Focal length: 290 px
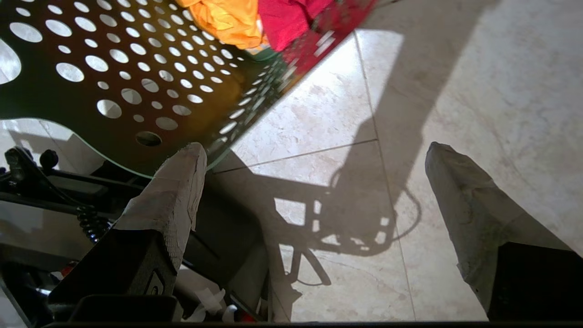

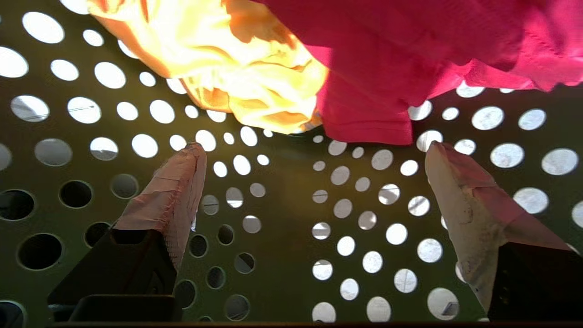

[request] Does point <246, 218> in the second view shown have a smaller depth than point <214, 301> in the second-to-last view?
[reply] Yes.
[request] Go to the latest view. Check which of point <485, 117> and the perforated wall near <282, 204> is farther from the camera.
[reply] The perforated wall near <282, 204>.
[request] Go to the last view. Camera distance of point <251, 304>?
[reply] About 0.197 metres.
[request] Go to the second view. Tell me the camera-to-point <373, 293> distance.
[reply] About 0.184 metres.
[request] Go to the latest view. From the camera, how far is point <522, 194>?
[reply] About 0.153 metres.
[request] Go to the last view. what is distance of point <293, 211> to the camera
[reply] About 0.237 metres.
